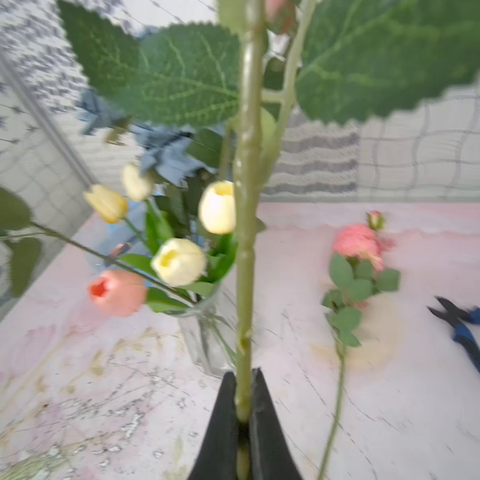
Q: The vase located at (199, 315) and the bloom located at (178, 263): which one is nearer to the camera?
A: bloom
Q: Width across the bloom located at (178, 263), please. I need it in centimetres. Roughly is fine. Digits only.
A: 4
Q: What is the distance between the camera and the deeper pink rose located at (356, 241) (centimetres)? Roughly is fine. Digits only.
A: 43
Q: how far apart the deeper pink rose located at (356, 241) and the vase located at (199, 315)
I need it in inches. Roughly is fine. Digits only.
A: 11
